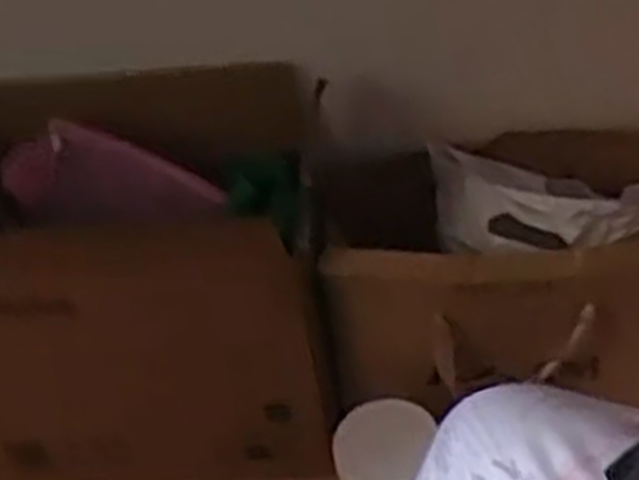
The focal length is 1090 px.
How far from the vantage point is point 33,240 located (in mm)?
936

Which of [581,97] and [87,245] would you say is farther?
[581,97]

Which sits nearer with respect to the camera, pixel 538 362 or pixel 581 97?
pixel 538 362

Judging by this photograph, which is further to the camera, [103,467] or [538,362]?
[103,467]

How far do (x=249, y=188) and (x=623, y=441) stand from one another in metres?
0.524

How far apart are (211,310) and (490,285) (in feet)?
0.836

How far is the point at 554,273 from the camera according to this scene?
3.065 feet

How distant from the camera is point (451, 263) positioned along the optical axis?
37.15 inches

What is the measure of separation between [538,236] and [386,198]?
0.592 ft

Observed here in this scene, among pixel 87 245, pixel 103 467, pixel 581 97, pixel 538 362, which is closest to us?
pixel 87 245

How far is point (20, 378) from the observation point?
1055mm

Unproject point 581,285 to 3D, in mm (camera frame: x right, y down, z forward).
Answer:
(231, 40, 944)

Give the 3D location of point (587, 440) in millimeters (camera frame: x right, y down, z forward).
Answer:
(117, 87, 463)

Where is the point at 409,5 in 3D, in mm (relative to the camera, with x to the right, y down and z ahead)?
(98, -250, 1183)

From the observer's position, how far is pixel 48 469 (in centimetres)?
113.4

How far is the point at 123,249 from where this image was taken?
0.941 m

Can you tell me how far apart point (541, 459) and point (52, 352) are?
66.9 cm

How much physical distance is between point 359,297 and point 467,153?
19.0cm

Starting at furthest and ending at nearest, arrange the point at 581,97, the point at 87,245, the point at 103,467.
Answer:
the point at 581,97 > the point at 103,467 > the point at 87,245

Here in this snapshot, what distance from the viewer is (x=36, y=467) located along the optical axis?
1133 mm

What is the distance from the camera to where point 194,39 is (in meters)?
1.196

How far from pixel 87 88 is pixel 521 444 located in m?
0.663

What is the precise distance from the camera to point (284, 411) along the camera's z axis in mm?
1093
